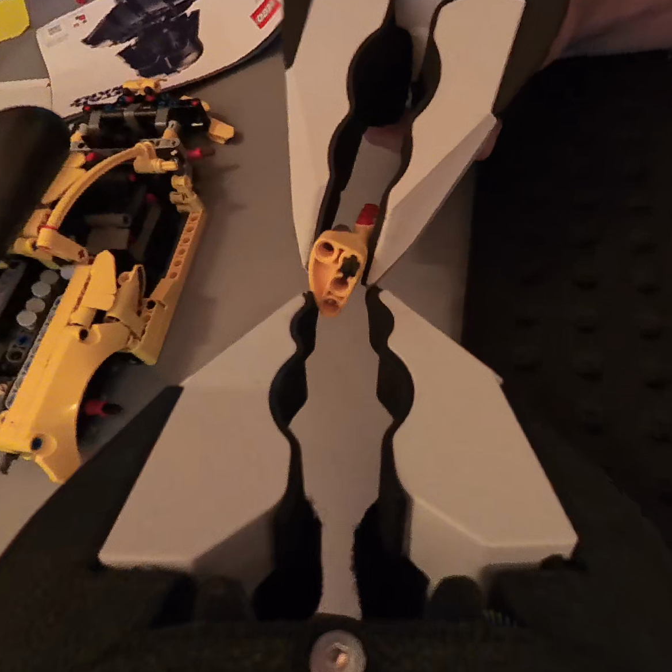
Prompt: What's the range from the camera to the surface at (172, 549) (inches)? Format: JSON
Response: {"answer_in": 2.6}

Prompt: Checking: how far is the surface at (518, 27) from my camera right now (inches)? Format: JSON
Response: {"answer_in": 5.7}

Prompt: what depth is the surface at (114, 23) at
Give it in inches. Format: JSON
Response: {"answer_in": 15.8}

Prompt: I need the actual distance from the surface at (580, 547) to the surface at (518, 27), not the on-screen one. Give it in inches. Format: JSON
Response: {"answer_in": 5.9}

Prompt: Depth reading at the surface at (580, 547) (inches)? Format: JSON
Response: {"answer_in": 2.5}

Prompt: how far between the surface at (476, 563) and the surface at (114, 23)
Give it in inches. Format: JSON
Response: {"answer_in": 19.5}

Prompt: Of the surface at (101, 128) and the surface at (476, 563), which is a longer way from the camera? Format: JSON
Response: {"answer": "surface at (101, 128)"}

